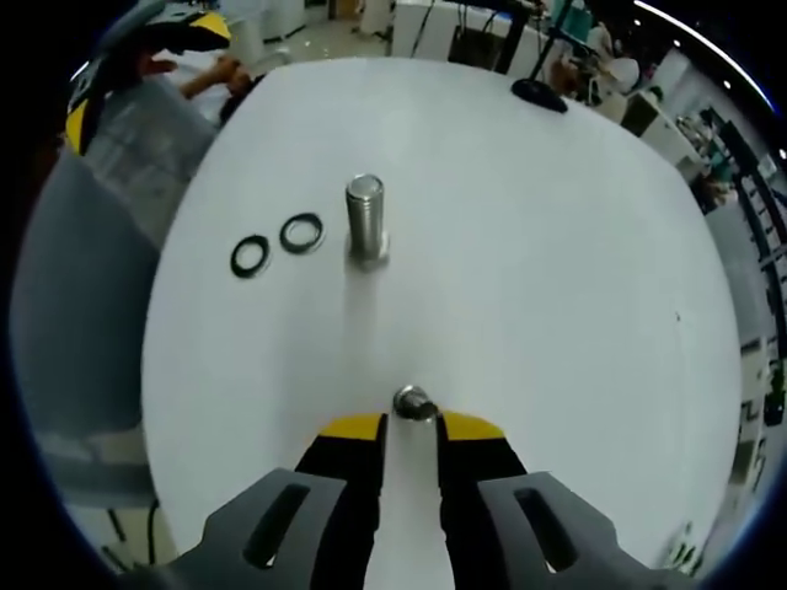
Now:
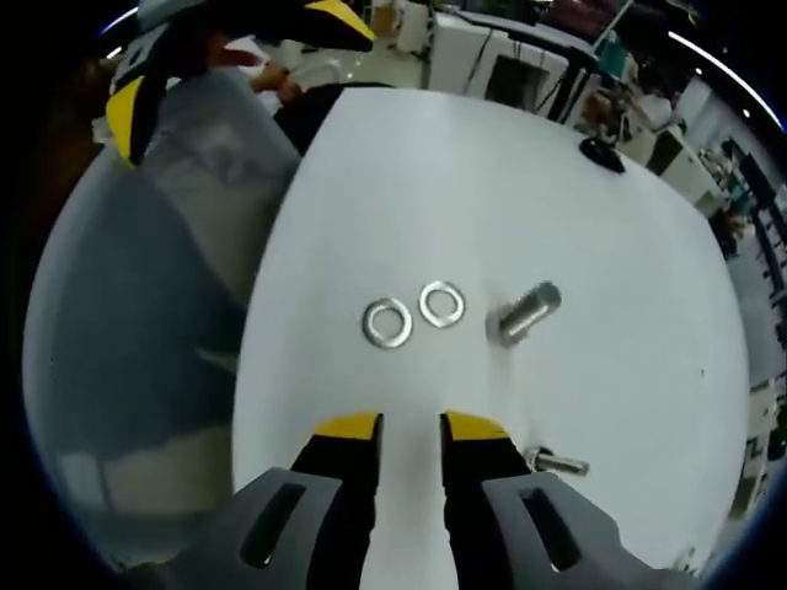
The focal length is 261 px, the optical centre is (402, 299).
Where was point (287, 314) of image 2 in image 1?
[183, 262]
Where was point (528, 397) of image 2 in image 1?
[397, 325]
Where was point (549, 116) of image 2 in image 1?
[493, 73]
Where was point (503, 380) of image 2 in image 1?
[364, 305]
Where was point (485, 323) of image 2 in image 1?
[346, 247]
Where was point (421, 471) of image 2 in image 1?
[275, 404]
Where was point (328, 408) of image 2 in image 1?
[202, 339]
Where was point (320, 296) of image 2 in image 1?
[206, 243]
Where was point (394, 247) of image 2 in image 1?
[270, 191]
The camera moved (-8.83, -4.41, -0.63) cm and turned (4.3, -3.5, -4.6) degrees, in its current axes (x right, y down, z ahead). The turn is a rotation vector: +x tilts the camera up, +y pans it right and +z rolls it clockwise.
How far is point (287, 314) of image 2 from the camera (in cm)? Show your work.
Same point in image 1: (183, 262)
Lens distortion: too large to triangulate
Estimated depth ≈ 18.2 cm
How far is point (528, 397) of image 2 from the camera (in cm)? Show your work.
Same point in image 1: (397, 325)
Lens distortion: too large to triangulate
Estimated depth ≈ 16.8 cm
